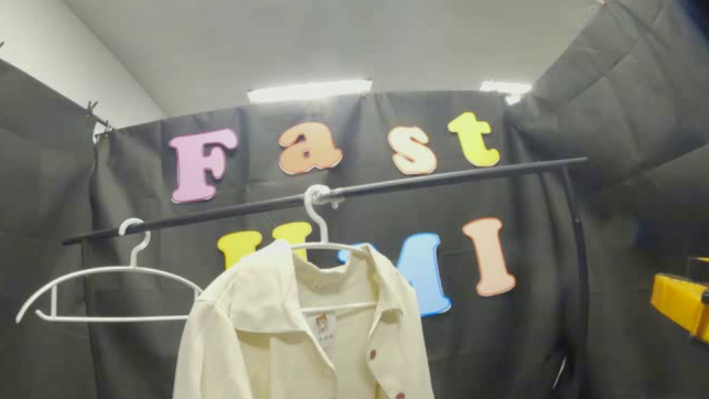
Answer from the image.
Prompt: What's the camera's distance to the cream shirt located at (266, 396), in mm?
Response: 398 millimeters or so.

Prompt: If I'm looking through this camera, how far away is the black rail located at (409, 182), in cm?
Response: The camera is 58.3 centimeters from the black rail located at (409, 182).

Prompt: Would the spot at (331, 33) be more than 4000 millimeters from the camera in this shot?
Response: no

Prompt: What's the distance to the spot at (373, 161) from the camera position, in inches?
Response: Roughly 51.3 inches.

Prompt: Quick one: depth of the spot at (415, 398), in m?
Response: About 0.501 meters from the camera.

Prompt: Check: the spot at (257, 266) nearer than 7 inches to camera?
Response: no

